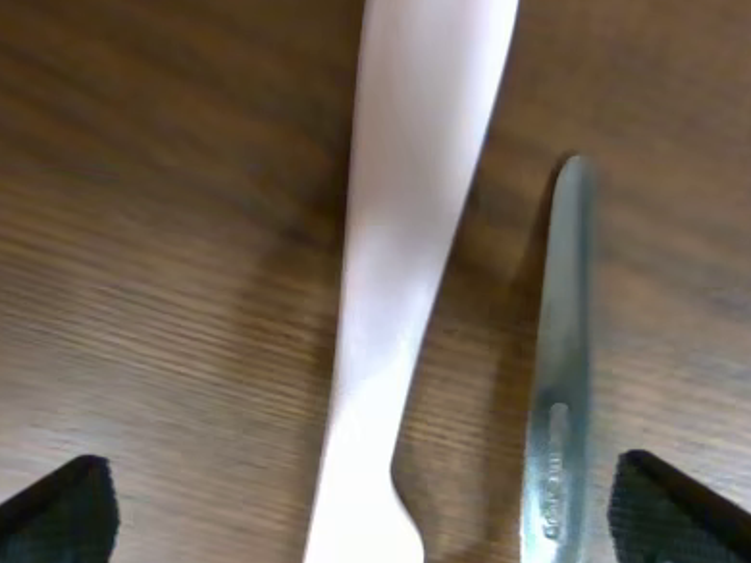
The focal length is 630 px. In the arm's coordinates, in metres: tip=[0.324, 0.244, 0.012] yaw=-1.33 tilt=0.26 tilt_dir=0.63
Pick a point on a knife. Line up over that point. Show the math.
Knife: pixel (555, 448)
Going straight down, the gripper lands at: (372, 435)
Gap right in the image ≈ 0.033 m
Gap up in the image ≈ -0.002 m
Image right, in the arm's axes = (cos(yaw), sin(yaw)) = (cos(-1.33), sin(-1.33)) = (0.238, -0.971)
Image up, in the arm's axes = (-sin(yaw), cos(yaw)) = (0.971, 0.238)
Move = gap right × image right + gap up × image up = 0.033 × (0.238, -0.971) + (-0.002) × (0.971, 0.238) = (0.006, -0.033) m
New position = tip + move = (0.324, 0.244) + (0.006, -0.033) = (0.330, 0.211) m
Distance to move = √(0.006² + (-0.033)²) = 0.034 m
Lined up before moving (within 0.02 m)? 0.034 ≥ 0.02, so no
